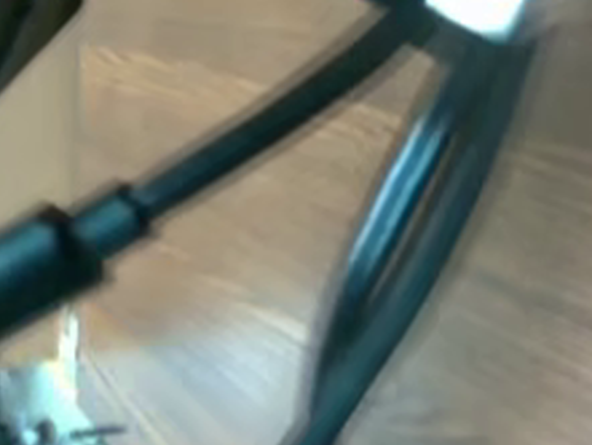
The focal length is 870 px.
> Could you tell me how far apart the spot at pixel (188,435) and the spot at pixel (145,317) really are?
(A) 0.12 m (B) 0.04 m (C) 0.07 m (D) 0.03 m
A
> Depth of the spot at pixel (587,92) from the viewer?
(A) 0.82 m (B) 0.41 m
B
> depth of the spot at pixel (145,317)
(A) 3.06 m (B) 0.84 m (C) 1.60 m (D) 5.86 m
B
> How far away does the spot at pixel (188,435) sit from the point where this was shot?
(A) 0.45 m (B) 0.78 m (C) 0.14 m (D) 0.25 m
B
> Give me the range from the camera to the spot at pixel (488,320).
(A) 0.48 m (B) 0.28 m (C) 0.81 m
A
